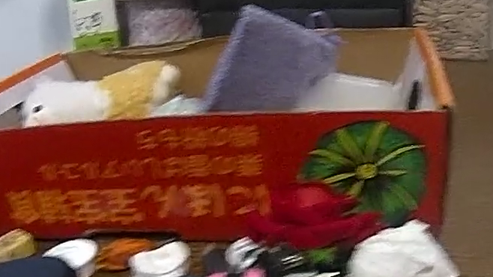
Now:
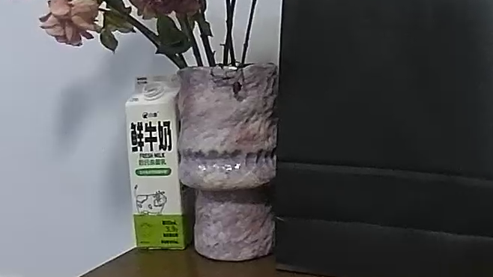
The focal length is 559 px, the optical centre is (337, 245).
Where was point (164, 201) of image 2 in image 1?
[101, 20]
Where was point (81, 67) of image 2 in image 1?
out of view
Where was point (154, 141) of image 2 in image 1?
out of view
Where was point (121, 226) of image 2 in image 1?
hidden
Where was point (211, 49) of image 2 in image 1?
out of view
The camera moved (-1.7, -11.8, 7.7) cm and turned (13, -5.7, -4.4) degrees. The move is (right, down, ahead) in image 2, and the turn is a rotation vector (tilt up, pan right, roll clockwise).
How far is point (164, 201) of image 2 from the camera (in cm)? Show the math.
Match in image 1: (101, 20)
Lens distortion: too large to triangulate
Estimated depth ~ 71.7 cm
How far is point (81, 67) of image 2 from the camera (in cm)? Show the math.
Match in image 1: out of view, so can't triangulate
Estimated depth ~ 81.5 cm
